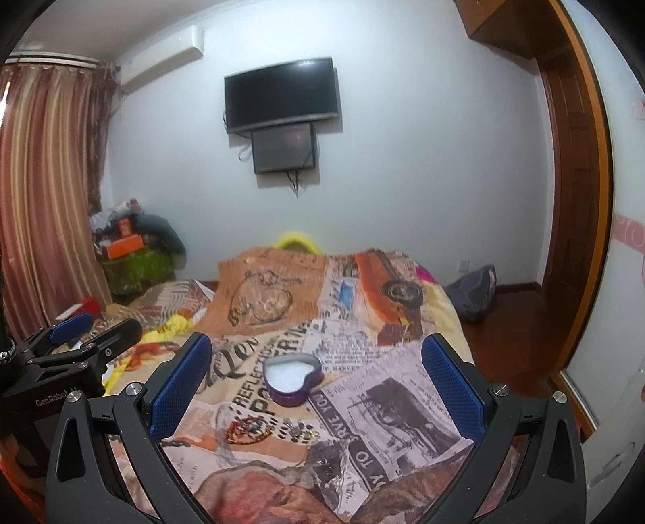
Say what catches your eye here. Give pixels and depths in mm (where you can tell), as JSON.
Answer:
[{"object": "bracelet", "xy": [248, 430]}, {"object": "bag", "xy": [474, 292], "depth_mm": 1321}]

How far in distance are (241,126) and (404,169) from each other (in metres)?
1.079

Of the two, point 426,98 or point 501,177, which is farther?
point 501,177

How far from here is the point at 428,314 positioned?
27.61 inches

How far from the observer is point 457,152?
1.336m

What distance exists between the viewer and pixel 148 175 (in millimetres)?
1614

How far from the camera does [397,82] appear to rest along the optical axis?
1224mm

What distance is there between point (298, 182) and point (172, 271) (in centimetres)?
125.1

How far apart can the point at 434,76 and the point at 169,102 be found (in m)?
1.961

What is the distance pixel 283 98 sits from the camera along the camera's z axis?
128.7cm

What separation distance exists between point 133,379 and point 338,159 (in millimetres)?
1515

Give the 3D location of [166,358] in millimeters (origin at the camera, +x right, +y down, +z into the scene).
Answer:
(-321, 200, 445)

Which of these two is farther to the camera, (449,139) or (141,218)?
(141,218)

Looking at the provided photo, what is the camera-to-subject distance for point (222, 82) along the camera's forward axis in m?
1.327

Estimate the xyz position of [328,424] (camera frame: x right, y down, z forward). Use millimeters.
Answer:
(20, 220, 297)

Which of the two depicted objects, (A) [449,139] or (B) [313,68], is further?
(A) [449,139]

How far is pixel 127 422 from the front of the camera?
48 mm

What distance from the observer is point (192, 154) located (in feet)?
5.044
